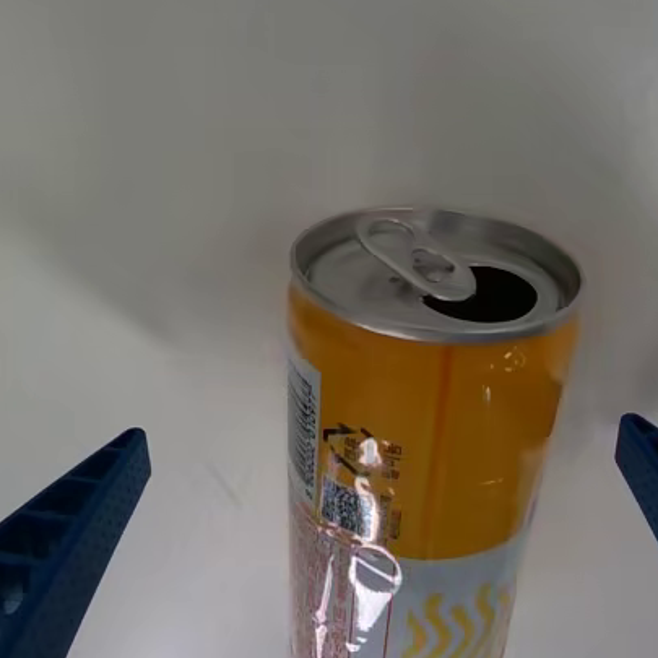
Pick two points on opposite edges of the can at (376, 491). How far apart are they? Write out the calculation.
Actual size ≈ 4.6 cm
Endpoints: (290, 491), (536, 491)
Size in the image = 536 − 290 = 246 px
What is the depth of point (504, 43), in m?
0.124
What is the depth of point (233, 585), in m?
0.208
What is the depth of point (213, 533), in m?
0.201
